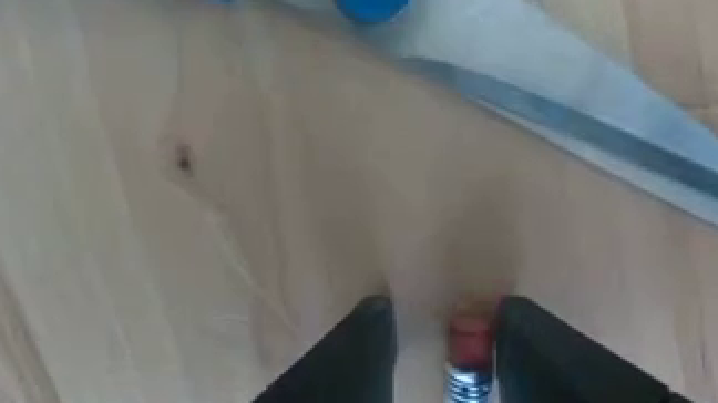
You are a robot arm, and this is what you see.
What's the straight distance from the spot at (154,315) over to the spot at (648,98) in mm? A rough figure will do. 73
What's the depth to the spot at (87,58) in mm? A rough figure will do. 91
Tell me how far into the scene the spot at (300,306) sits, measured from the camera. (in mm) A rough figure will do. 102
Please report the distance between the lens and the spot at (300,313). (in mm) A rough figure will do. 102
